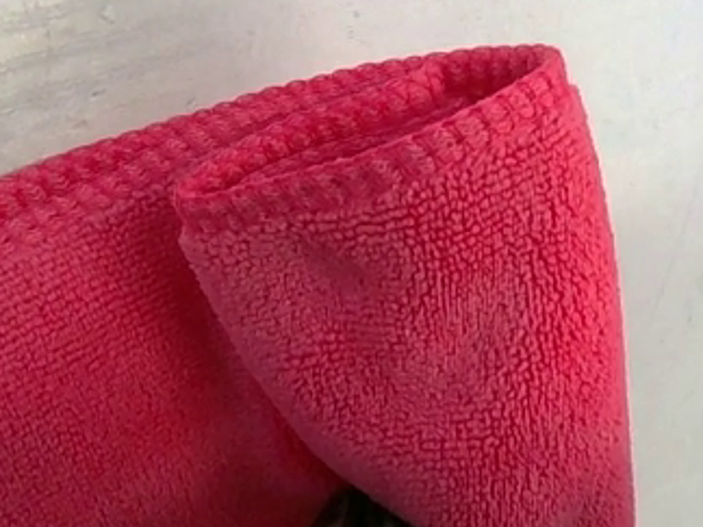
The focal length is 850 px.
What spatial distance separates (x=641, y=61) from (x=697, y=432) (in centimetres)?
11.8

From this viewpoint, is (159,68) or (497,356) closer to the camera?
(497,356)

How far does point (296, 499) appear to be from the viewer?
141 millimetres

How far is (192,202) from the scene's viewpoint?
11.8 centimetres

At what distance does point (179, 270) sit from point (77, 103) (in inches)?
1.16

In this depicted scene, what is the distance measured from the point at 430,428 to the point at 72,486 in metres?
0.052

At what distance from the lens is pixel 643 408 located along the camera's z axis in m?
0.240

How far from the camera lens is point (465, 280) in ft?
0.358

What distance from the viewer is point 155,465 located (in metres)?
0.129

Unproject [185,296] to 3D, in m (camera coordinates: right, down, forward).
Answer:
(-0.025, 0.005, 0.132)

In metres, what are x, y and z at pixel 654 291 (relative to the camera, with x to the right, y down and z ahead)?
(0.088, 0.008, 0.239)

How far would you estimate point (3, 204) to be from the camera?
12.1 cm

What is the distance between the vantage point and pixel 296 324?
11.6 centimetres

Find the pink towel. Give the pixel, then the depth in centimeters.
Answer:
(35, 445), 11.9 centimeters

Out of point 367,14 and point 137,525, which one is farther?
point 367,14

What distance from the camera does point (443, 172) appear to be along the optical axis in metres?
0.104

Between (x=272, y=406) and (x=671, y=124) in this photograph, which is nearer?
(x=272, y=406)

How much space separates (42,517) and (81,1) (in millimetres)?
76
